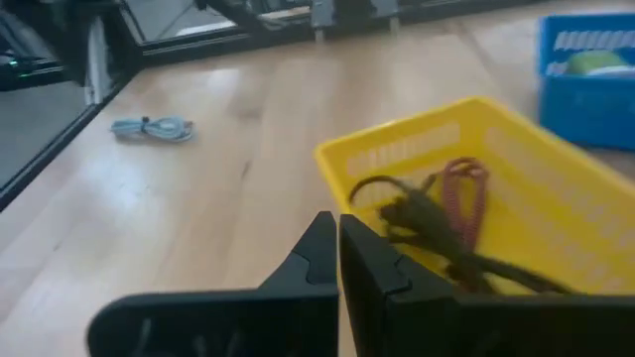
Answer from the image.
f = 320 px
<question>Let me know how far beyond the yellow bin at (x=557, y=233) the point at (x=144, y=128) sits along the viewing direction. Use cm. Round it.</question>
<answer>The additional distance from the camera to the point at (x=144, y=128), beyond the yellow bin at (x=557, y=233), is 17 centimetres.</answer>
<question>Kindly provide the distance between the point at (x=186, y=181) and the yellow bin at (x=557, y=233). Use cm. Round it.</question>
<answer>The vector from the point at (x=186, y=181) to the yellow bin at (x=557, y=233) has a length of 26 centimetres.</answer>
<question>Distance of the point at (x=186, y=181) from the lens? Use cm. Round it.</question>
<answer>The point at (x=186, y=181) is at a depth of 28 centimetres.</answer>
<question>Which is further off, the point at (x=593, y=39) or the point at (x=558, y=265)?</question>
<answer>Of the point at (x=593, y=39) and the point at (x=558, y=265), the one farther from the camera is the point at (x=593, y=39).</answer>
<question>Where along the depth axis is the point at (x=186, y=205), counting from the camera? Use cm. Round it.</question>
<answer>The distance between the lens and the point at (x=186, y=205) is 25 centimetres.</answer>
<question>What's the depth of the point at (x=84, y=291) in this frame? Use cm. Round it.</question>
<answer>From where the picture was taken, the point at (x=84, y=291) is about 21 centimetres away.</answer>
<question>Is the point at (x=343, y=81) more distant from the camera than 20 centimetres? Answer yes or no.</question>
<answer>Yes.</answer>
